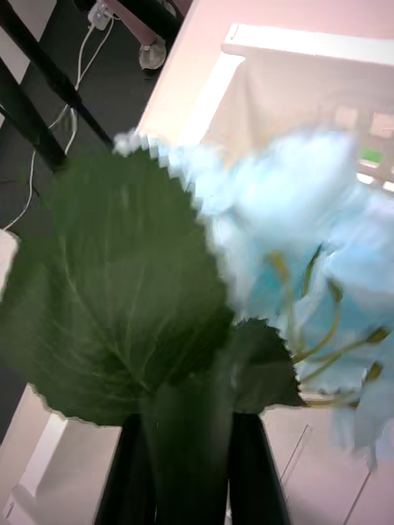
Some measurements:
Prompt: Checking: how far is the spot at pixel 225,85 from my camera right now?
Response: about 215 millimeters

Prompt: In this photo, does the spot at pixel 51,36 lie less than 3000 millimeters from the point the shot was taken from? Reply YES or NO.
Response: YES

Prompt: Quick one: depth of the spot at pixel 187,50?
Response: about 372 millimeters

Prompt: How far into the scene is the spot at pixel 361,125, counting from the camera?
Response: about 218 millimeters

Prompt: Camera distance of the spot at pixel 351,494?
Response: about 239 millimeters

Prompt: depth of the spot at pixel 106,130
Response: about 1396 millimeters

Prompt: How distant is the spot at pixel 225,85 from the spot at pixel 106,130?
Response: about 1332 millimeters

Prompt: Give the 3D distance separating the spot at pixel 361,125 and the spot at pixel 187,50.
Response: about 251 millimeters

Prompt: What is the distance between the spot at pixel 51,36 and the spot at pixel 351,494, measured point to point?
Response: about 2128 millimeters

